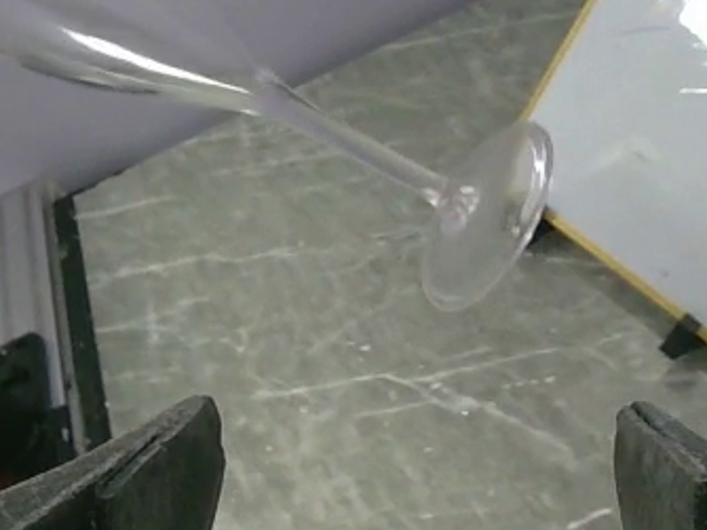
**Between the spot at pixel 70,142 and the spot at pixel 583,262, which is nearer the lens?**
the spot at pixel 583,262

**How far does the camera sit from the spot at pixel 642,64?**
56.7 cm

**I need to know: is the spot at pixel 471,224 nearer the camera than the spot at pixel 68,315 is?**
yes

